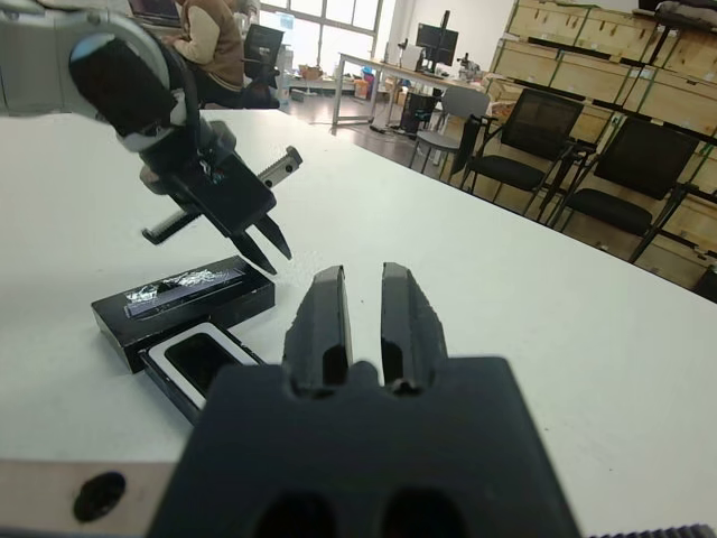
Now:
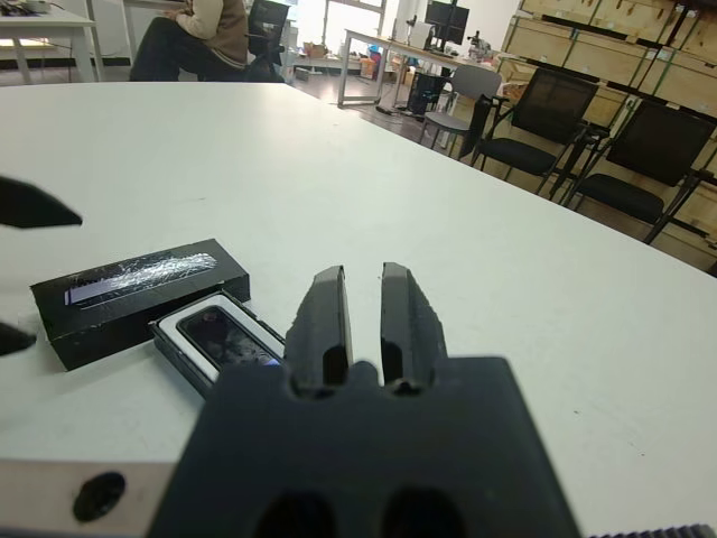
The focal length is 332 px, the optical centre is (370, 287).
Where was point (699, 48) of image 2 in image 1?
[681, 66]
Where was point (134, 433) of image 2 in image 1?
[124, 456]
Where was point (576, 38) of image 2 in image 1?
[561, 59]
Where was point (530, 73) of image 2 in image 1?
[518, 93]
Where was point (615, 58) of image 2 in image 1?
[600, 77]
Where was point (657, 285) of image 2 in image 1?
[633, 302]
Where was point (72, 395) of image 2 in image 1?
[66, 420]
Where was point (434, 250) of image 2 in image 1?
[416, 272]
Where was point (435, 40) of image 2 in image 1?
[426, 62]
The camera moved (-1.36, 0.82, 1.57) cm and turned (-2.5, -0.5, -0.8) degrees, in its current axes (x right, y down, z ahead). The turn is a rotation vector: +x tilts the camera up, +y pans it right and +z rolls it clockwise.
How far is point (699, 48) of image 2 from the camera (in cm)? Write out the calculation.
Same point in image 1: (681, 66)
Lens distortion: too large to triangulate
Estimated depth ≈ 232.4 cm
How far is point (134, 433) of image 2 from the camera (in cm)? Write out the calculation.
Same point in image 1: (124, 456)
Lens distortion: small
Corrected for the turn = (124, 456) rotated by (2.5, 0.5, 0.8) degrees = (131, 434)
Shift in x = 131 - 134 = -3 px, too small to triangulate
Estimated depth ≈ 17.2 cm
